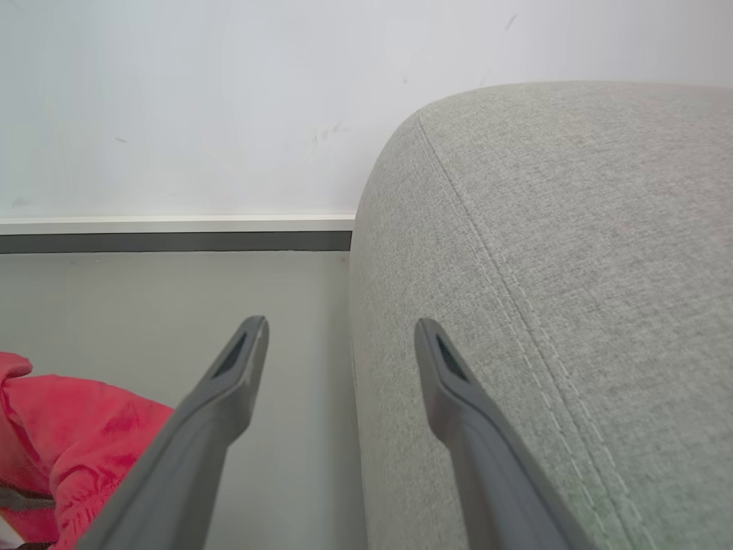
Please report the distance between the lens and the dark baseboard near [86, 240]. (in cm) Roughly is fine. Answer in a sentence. Looking through the camera, the dark baseboard near [86, 240] is about 59 centimeters away.
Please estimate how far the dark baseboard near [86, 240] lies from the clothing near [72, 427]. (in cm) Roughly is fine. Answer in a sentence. The real-world distance between the dark baseboard near [86, 240] and the clothing near [72, 427] is approximately 49 centimeters.
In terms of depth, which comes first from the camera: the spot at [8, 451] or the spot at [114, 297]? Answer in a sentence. Of the spot at [8, 451] and the spot at [114, 297], the shallower in depth is the spot at [8, 451].
